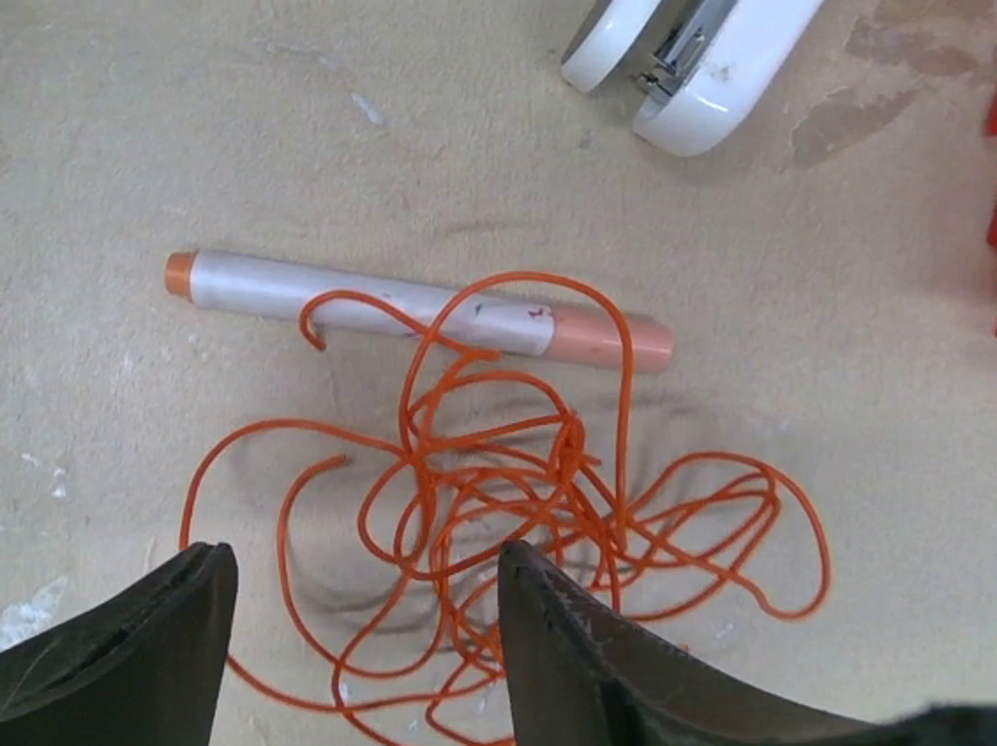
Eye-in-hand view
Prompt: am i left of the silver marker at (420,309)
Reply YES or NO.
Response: YES

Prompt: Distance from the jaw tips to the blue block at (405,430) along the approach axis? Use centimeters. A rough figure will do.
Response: blue block not found

